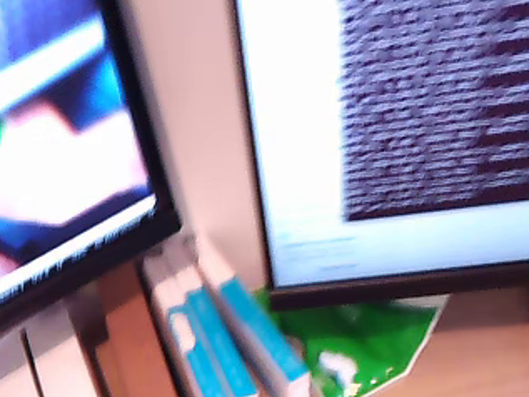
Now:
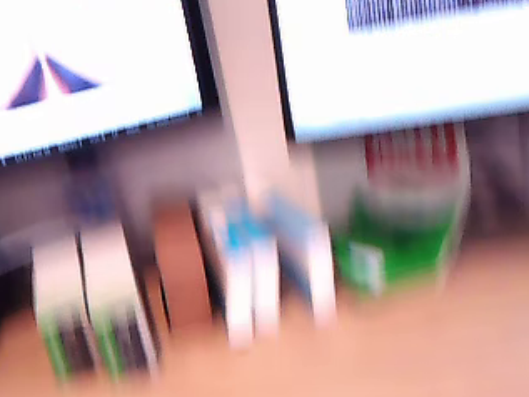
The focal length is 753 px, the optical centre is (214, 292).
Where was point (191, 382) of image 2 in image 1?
out of view
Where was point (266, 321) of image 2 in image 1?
out of view
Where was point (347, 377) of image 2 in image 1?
out of view
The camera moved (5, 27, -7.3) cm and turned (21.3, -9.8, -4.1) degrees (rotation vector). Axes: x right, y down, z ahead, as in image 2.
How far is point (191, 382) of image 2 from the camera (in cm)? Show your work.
Match in image 1: out of view, so can't triangulate
Depth ≈ 43.2 cm
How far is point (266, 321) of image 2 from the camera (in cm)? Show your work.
Match in image 1: out of view, so can't triangulate
Depth ≈ 47.7 cm
